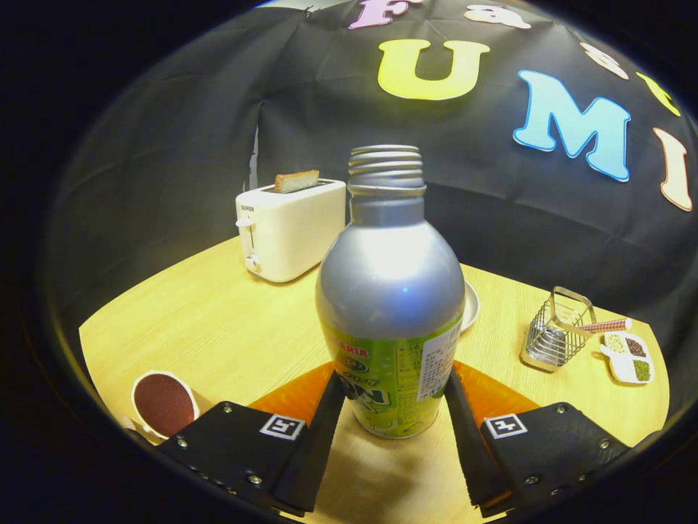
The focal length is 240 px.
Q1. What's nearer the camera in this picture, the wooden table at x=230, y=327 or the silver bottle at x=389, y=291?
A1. the silver bottle

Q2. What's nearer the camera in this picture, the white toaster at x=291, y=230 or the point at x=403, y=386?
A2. the point at x=403, y=386

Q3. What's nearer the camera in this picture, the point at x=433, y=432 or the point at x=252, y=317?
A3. the point at x=433, y=432

